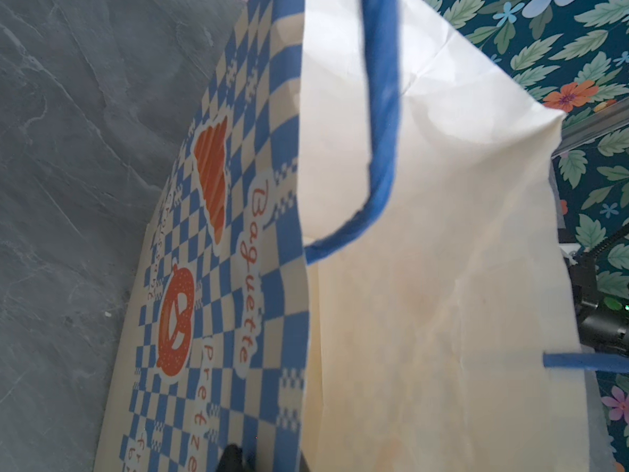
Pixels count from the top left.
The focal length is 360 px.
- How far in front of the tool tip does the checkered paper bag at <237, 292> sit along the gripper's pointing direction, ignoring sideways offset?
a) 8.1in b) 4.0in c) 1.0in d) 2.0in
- c
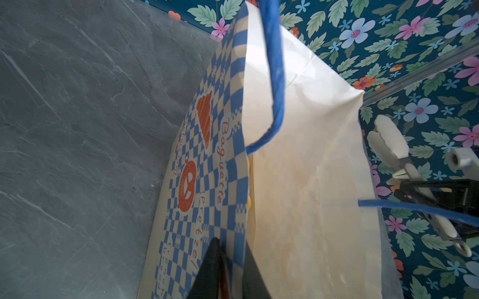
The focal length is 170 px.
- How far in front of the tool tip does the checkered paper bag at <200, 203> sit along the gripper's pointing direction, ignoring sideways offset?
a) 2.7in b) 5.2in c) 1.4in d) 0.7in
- c
